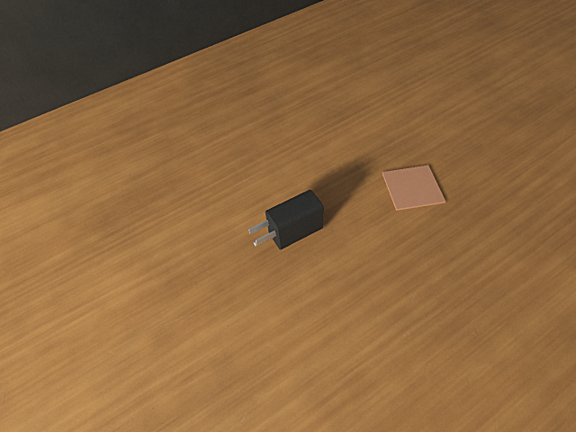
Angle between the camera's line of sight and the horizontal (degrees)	54 degrees
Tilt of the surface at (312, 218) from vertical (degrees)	1 degree
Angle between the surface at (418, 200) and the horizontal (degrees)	1 degree
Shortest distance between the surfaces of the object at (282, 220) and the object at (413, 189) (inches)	2.7 inches
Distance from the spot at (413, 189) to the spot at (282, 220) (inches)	5.4 inches
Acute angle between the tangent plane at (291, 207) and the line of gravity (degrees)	90 degrees
